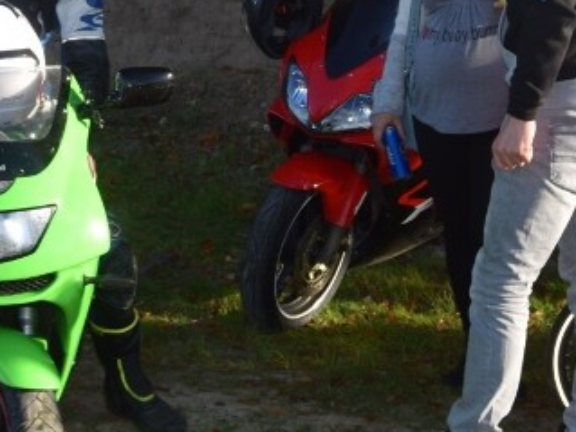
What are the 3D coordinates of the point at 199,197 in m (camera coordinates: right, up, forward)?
(-0.48, 0.10, 8.20)

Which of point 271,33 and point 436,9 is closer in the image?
point 436,9

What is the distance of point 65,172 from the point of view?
4.12 meters

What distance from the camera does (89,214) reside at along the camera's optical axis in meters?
4.14

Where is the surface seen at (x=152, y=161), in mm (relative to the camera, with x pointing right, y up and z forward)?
(-783, 314, 8792)

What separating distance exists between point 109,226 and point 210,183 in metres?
3.98

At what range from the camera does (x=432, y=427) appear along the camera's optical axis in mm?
5283

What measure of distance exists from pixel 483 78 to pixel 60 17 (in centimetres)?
141

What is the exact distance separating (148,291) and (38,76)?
2.75 metres

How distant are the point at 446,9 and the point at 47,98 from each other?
54.2 inches

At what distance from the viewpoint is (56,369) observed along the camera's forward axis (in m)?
4.17

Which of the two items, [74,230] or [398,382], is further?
[398,382]

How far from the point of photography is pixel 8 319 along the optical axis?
406cm

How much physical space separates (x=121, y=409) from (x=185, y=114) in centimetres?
441

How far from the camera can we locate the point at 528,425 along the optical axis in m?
5.27

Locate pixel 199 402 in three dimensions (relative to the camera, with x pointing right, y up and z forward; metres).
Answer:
(-0.32, -0.66, 5.49)

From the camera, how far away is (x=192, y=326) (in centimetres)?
634

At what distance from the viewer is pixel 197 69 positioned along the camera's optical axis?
9795 mm

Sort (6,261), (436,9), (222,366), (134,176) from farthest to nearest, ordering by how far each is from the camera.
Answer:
(134,176)
(222,366)
(436,9)
(6,261)

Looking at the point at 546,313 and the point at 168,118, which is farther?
the point at 168,118

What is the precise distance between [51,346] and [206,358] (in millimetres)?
1777

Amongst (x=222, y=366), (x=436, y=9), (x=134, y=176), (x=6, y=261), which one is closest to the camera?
(x=6, y=261)

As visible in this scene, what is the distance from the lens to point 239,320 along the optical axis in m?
6.40
